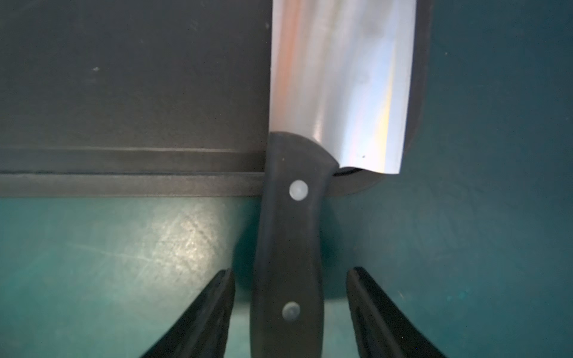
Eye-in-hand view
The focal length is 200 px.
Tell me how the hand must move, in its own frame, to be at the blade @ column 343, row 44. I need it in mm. 18mm to the right, 96mm up and 31mm forward.
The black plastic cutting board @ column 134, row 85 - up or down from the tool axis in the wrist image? Up.
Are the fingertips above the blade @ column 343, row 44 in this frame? No.
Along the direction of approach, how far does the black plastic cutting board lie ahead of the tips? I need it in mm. 34mm.
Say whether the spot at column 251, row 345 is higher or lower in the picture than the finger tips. Lower.
